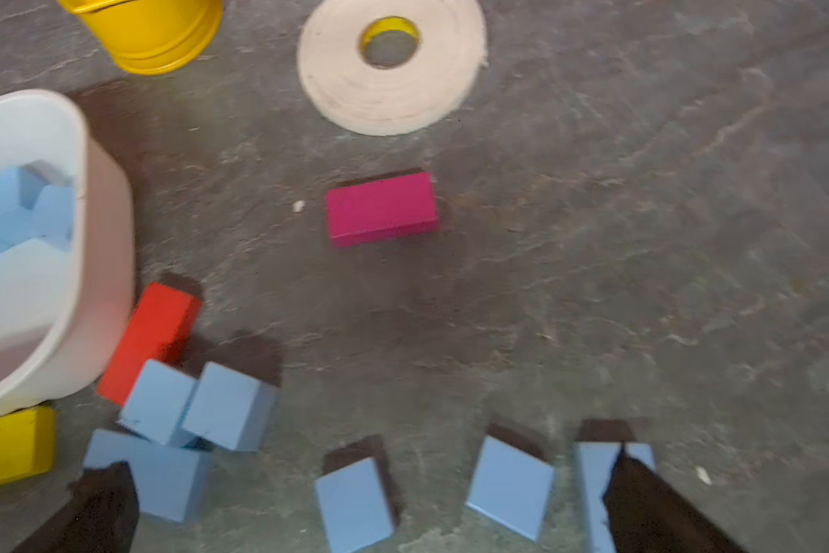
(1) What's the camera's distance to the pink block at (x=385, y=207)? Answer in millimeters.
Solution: 267 millimeters
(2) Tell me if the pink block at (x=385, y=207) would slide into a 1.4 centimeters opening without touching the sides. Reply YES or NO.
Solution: NO
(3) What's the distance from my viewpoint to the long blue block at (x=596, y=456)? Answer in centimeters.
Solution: 20.6 centimeters
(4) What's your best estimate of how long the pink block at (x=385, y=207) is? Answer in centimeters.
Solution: 6.0 centimeters
